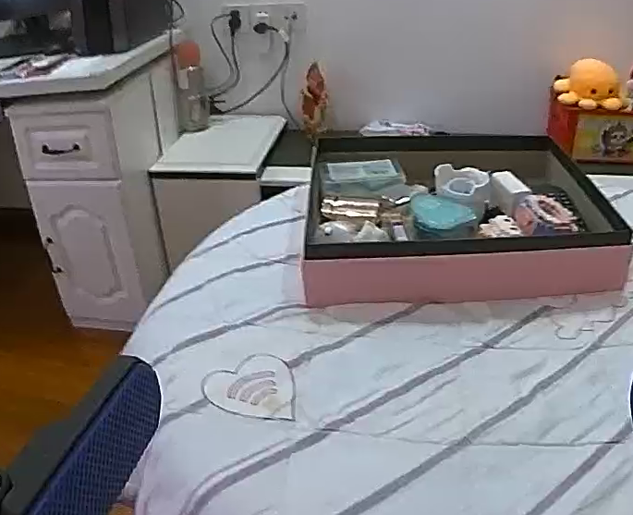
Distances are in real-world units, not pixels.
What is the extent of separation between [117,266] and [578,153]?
124.9cm

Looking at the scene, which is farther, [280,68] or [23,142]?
[280,68]

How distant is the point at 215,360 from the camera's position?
40.6cm

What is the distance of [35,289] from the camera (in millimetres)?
1706

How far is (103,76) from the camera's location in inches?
45.63

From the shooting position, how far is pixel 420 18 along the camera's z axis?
146.8cm

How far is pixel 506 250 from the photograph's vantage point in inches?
17.00

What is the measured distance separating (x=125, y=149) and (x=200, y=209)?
266mm

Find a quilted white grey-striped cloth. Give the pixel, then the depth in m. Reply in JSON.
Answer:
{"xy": [450, 447], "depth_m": 0.328}

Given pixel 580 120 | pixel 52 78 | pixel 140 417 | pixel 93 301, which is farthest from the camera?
pixel 93 301

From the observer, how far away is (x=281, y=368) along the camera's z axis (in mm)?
398

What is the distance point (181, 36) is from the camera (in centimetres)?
152.0

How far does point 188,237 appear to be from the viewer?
1.51 meters

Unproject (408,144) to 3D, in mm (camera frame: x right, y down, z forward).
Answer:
(103, -126, 626)

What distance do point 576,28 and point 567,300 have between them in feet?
4.25

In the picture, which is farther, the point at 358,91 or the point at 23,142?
the point at 358,91

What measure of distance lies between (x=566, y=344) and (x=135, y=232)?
1.18 m

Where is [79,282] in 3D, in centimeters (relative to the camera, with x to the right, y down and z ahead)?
(-64.4, 7.9, 145.6)
